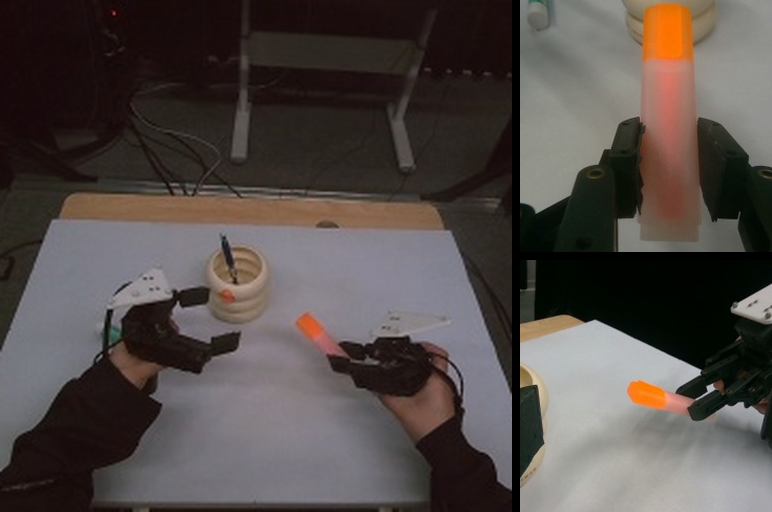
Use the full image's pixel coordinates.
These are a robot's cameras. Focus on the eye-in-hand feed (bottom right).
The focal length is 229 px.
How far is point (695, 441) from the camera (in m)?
0.340
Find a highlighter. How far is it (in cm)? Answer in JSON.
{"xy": [658, 398], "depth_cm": 23.3}
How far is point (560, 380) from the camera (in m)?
0.372
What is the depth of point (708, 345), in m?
1.119
